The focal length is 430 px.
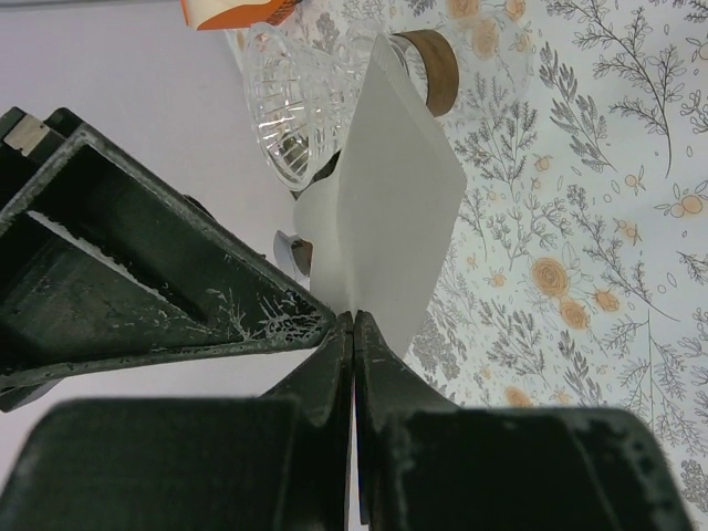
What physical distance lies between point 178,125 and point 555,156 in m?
0.704

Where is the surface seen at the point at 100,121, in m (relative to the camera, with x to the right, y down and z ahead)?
(-0.465, -0.260, 0.765)

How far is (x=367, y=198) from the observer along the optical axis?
0.151 metres

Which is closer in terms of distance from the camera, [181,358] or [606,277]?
[181,358]

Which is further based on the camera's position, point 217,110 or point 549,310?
point 217,110

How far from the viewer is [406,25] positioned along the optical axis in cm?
44.7

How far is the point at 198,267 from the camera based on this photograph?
0.396 feet

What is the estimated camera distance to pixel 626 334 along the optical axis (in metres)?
0.361

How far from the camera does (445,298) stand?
1.845 feet

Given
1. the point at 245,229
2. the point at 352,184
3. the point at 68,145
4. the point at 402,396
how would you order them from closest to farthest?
the point at 402,396
the point at 68,145
the point at 352,184
the point at 245,229

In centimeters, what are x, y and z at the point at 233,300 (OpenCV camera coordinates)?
(-3.6, 0.9, 12.2)

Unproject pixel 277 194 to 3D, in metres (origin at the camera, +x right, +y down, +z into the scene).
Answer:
(-0.163, -0.142, 0.849)

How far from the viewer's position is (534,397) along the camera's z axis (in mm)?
484

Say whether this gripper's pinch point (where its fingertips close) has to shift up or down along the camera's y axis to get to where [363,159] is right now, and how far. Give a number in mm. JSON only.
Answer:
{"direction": "up", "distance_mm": 56}

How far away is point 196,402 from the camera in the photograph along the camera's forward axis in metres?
0.034

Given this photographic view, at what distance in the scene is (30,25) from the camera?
76.5 cm

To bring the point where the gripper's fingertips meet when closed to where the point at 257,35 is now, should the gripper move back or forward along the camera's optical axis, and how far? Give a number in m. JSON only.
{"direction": "forward", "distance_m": 0.123}

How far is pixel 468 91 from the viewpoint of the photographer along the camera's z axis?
0.410 meters

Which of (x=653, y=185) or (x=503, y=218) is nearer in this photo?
(x=653, y=185)

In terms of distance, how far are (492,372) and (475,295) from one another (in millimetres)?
102

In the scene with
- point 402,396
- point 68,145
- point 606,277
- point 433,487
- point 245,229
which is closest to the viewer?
point 433,487

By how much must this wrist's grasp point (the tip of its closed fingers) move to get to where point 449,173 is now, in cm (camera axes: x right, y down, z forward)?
(3.7, -5.7, 2.3)

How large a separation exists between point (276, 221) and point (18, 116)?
735 mm

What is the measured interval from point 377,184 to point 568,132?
260 millimetres

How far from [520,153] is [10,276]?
0.376 m

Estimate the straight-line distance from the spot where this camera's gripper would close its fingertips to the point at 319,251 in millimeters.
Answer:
30

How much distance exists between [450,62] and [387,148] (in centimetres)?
20.4
